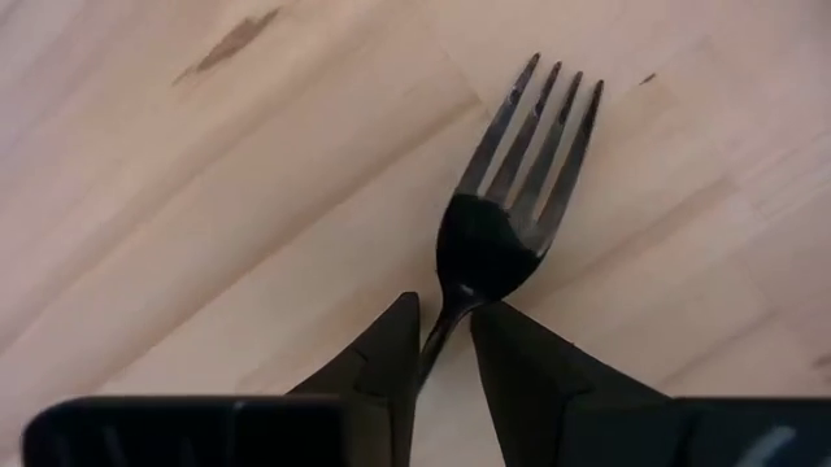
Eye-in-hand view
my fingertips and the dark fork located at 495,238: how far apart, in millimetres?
25

